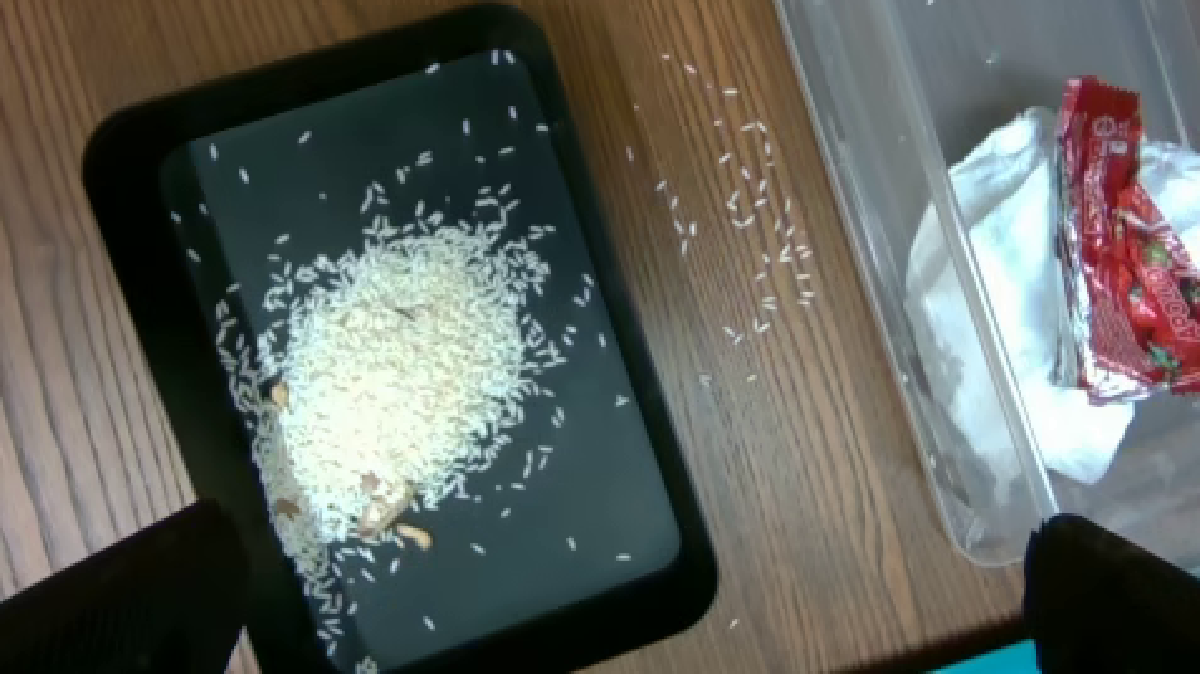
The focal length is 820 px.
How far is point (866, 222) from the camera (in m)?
0.379
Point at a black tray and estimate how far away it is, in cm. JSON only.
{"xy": [542, 607], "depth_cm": 36.9}
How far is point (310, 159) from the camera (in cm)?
35.3
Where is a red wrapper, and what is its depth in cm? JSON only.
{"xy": [1145, 335], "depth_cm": 33.2}
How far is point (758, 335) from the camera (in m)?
0.379
